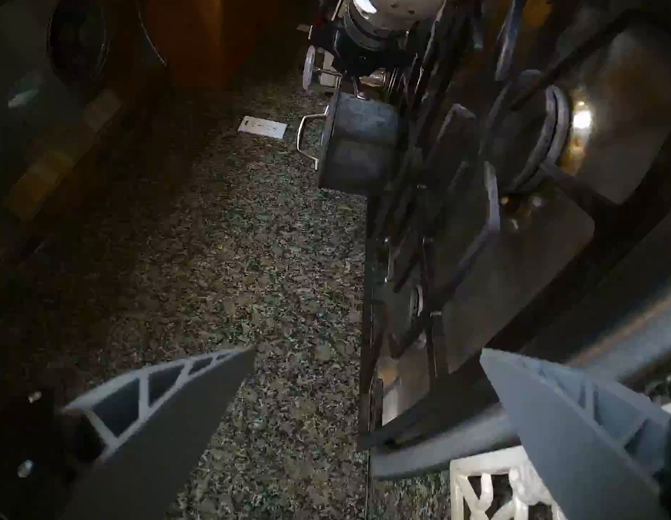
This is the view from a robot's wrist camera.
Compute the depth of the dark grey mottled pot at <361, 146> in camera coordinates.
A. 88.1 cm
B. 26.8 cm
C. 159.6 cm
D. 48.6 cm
D
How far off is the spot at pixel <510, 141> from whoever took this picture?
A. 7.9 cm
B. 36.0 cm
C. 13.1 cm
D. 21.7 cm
D
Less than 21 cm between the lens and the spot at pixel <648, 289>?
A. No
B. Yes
B
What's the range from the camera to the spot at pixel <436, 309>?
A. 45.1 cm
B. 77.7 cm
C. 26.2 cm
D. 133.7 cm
C
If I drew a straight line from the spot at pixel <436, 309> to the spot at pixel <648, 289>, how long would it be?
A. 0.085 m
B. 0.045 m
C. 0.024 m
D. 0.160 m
D
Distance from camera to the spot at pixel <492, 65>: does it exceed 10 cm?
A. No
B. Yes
B
